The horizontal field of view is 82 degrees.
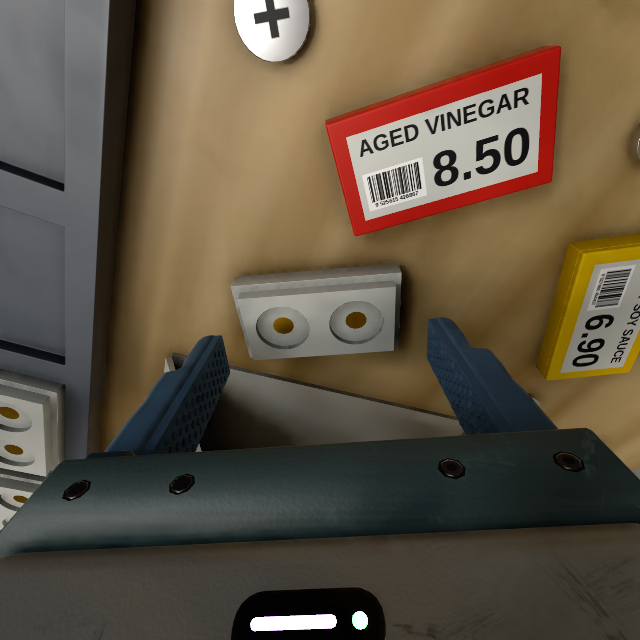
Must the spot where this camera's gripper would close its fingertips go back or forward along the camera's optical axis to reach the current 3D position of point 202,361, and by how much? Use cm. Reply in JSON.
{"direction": "back", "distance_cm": 2.3}

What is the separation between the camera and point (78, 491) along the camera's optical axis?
6.9 cm

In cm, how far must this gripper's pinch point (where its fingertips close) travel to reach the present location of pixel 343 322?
1.8

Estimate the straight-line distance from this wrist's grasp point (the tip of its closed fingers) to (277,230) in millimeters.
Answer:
56

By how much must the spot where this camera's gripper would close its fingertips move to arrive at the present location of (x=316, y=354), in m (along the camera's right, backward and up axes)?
(-0.004, -0.019, -0.005)

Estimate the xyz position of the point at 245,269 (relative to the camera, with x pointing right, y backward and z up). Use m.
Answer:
(-0.036, -0.175, 0.024)

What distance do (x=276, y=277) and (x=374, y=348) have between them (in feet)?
0.19

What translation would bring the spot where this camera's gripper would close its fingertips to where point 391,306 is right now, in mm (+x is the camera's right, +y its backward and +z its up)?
(30, -2, 18)

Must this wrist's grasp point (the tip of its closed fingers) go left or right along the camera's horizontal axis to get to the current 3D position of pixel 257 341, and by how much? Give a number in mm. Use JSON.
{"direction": "left", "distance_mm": 33}

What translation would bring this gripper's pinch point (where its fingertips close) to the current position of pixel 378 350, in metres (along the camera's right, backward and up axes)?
(0.027, -0.018, -0.003)

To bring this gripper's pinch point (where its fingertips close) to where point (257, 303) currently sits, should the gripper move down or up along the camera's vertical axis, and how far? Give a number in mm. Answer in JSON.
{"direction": "up", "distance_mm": 19}

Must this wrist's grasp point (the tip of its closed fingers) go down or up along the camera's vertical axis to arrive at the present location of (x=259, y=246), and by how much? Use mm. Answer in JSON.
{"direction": "up", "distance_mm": 46}

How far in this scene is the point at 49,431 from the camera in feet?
0.67

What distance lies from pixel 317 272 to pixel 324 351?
4.0 cm

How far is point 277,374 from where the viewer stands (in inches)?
8.50

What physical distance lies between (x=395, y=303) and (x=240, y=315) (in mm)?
74

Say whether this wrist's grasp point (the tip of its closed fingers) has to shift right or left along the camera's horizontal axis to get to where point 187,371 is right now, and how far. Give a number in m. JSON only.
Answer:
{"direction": "left", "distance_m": 0.051}

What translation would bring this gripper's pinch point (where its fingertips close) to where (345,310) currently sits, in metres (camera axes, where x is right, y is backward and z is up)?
(0.010, -0.007, 0.016)

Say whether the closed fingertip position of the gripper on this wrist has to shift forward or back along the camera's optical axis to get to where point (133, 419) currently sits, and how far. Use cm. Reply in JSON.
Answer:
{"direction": "back", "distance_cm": 5.4}

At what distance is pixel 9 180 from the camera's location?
0.13 meters
